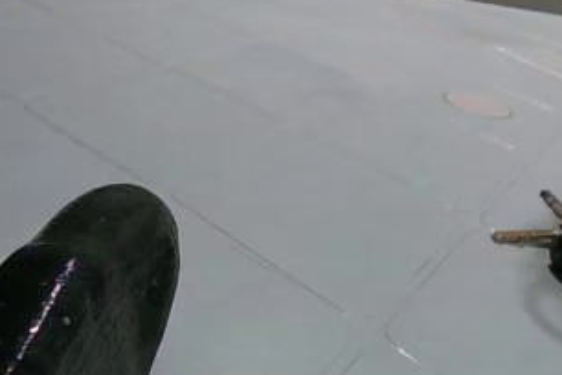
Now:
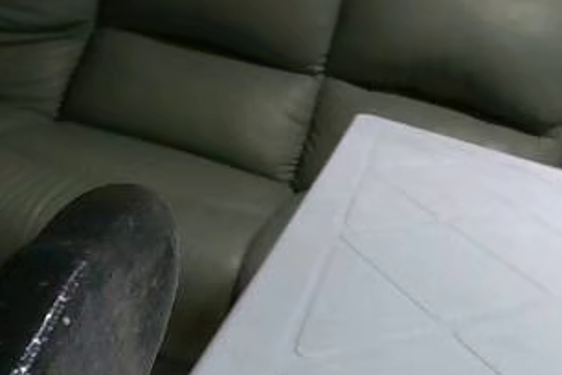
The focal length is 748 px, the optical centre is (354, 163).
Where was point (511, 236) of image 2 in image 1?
[141, 22]
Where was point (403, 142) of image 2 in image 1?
out of view
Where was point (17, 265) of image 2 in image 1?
on the gripper
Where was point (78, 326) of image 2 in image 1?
on the gripper
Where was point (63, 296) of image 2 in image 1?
on the gripper
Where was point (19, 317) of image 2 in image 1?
on the gripper
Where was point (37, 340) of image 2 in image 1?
on the gripper
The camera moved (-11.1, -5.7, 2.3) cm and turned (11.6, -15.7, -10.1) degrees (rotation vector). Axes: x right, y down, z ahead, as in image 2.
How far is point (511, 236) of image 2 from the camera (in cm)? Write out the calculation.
Match in image 1: (141, 22)
Lens distortion: small
Corrected for the turn = (141, 22) rotated by (-11.6, 15.7, 10.1) degrees = (366, 162)
Disparity in x = 366 − 511 = -145 px
Pixels from centre = 366 − 354 = 12 px
Depth = (focal length × move right − pixels from centre × move ahead) / disparity = (748 × (-11.1) − 12 × 2.3) / (-145) = (-8302.8 − 27.6) / (-145) = -8330.4 / (-145) = 57.5 cm
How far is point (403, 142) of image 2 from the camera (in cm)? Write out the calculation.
Match in image 1: out of view, so can't triangulate
Depth ≈ 76.4 cm
